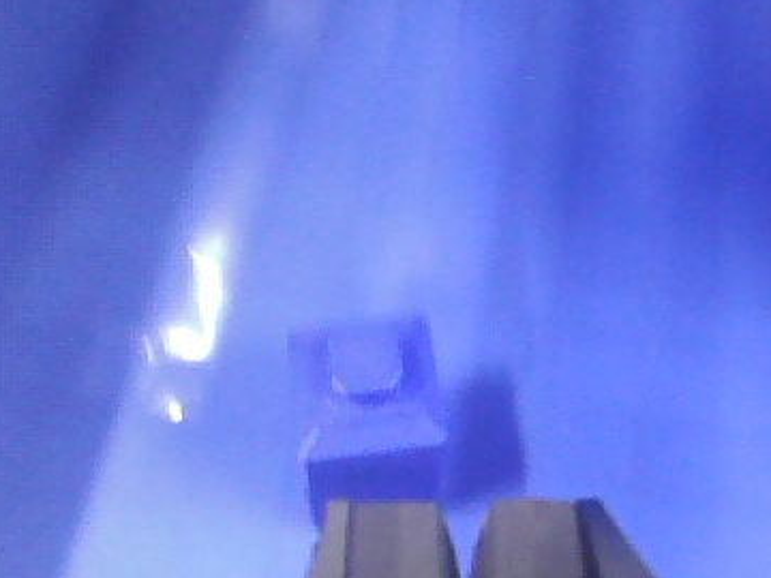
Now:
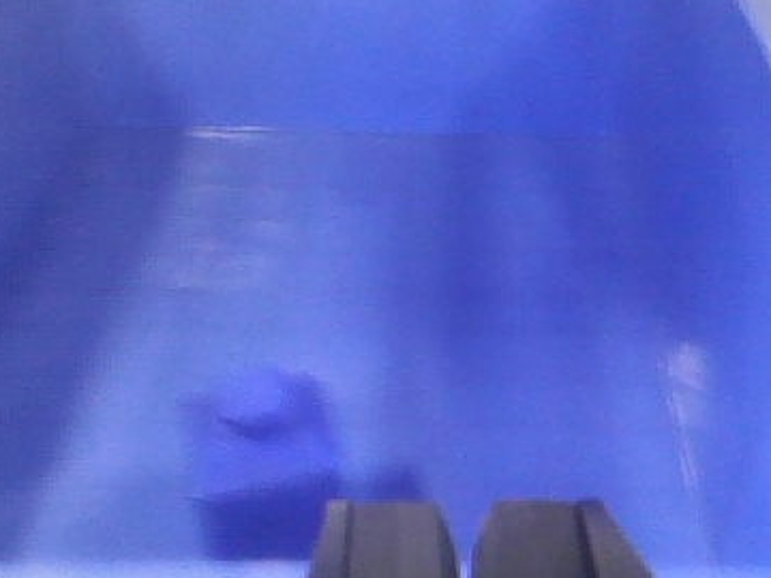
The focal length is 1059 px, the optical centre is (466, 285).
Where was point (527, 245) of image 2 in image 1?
[657, 103]
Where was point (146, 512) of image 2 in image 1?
[241, 396]
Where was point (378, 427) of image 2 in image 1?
[477, 320]
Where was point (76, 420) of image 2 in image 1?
[170, 276]
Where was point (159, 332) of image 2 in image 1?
[255, 174]
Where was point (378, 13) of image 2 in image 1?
out of view
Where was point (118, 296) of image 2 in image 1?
[213, 121]
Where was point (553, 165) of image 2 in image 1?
out of view
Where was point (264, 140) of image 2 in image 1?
out of view
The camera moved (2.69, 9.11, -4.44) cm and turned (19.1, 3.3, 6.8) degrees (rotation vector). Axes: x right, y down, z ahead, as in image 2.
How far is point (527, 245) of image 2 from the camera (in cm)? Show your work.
Same point in image 1: (657, 103)
Lens distortion: small
Without the rotation = (657, 103) rotated by (-19.1, -3.3, -6.8) degrees = (592, 441)
Parallax in y = 441 - 245 = 196 px
Pixels from centre = 441 - 285 = 156 px
Depth = (focal length * move down - pixels from centre * move ahead) / parallax = (1059 * 9.11 - 156 * (-4.44)) / 196 = (9647.49 - (-692.64)) / 196 = 10340.13 / 196 = 52.8 cm
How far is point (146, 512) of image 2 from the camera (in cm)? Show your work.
Same point in image 1: (241, 396)
Lens distortion: small
Without the rotation = (241, 396) rotated by (-19.1, -3.3, -6.8) degrees = (188, 819)
Parallax in y = 819 - 512 = 307 px
Pixels from centre = 819 - 285 = 534 px
Depth = (focal length * move down - pixels from centre * move ahead) / parallax = (1059 * 9.11 - 534 * (-4.44)) / 307 = (9647.49 - (-2370.96)) / 307 = 12018.45 / 307 = 39.1 cm
